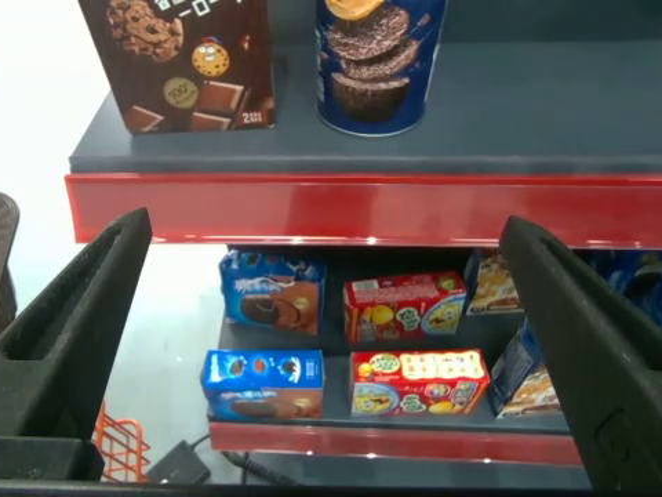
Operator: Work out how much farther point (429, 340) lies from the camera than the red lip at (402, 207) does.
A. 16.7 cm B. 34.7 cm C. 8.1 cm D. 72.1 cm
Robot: B
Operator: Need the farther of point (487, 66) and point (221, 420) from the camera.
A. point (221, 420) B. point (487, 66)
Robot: A
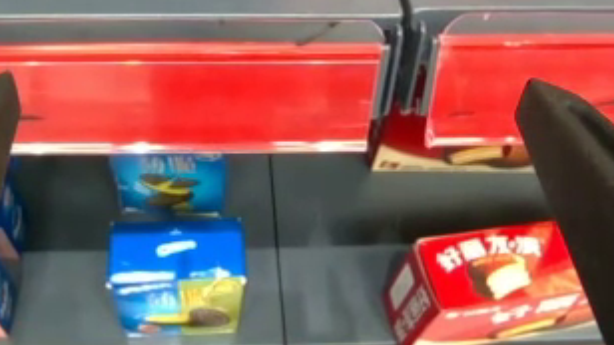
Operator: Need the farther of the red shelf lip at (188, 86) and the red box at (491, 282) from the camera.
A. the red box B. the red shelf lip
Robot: A
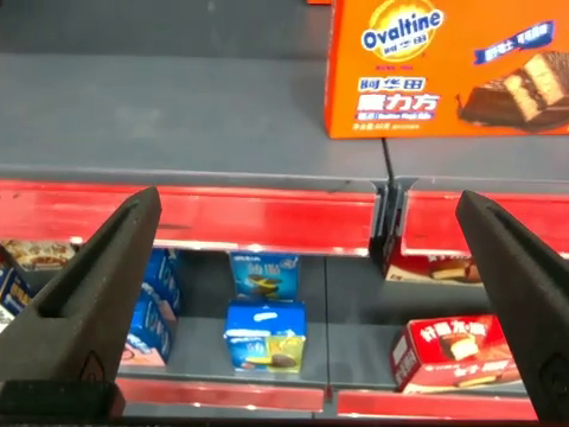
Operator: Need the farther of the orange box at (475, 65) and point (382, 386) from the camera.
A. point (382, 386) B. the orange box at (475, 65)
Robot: A
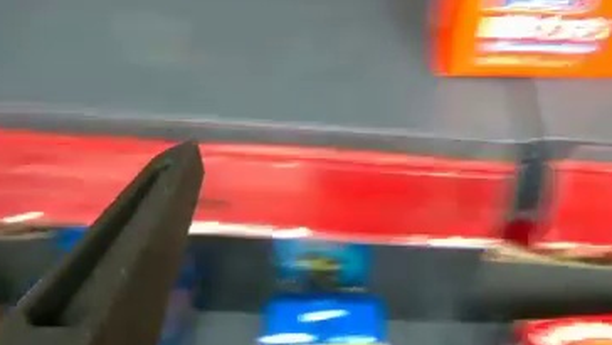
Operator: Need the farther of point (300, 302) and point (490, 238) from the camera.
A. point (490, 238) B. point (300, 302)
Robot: B
